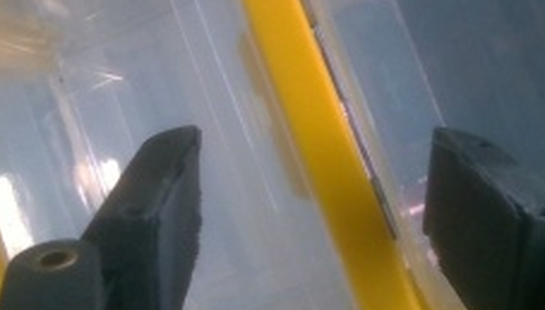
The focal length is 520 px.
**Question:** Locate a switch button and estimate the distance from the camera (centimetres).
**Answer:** I don't see any switch button in this image.

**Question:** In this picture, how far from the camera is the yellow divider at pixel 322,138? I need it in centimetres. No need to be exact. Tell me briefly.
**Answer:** The yellow divider at pixel 322,138 sits 11 centimetres from the camera.

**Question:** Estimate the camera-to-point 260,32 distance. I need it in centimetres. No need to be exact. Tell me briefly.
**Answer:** Seen from the camera, point 260,32 lies at a depth of 11 centimetres.

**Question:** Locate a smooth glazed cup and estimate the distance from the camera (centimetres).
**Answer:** I can't tell, because I don't see any smooth glazed cup.

